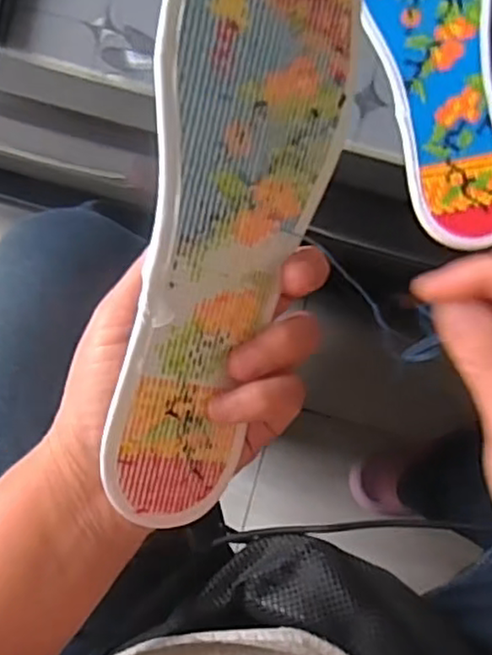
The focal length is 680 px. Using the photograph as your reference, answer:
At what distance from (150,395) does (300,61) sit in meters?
0.13

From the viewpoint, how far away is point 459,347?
0.26 metres

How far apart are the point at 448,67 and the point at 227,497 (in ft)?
1.90

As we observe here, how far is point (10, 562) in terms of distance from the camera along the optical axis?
0.25m

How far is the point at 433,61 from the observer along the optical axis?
0.43m

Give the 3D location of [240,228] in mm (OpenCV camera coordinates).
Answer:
(-3, -35, 258)

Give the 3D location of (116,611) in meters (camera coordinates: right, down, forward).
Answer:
(-0.076, 0.167, 0.371)

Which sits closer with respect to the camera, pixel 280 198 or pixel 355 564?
pixel 280 198

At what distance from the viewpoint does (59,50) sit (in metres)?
0.44

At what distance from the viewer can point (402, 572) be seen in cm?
82.4

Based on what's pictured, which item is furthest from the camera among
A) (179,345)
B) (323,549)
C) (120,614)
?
(323,549)

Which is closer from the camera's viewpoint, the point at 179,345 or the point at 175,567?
the point at 179,345

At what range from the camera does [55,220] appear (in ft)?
1.34

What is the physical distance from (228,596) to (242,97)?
0.29 metres

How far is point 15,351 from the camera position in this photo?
0.38m

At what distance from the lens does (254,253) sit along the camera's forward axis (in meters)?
0.26

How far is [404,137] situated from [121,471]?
0.922 ft

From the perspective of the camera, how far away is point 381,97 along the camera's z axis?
43.3 centimetres

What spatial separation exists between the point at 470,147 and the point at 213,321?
0.800ft

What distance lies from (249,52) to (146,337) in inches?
4.09

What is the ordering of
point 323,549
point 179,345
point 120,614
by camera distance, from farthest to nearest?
point 323,549 → point 120,614 → point 179,345

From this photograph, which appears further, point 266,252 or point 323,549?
point 323,549

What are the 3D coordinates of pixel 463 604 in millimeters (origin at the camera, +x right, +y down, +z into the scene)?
(137, 176, 412)
